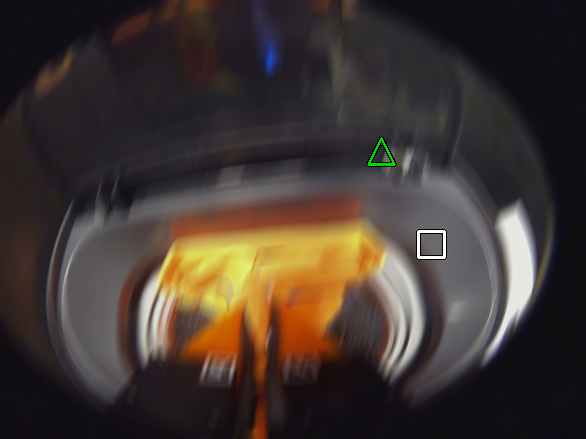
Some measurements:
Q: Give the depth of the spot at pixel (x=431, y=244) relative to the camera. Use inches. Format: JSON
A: {"value_in": 5.6}
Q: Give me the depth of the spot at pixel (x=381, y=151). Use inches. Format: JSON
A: {"value_in": 5.0}
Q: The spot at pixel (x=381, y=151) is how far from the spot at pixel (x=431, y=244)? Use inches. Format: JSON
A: {"value_in": 3.9}
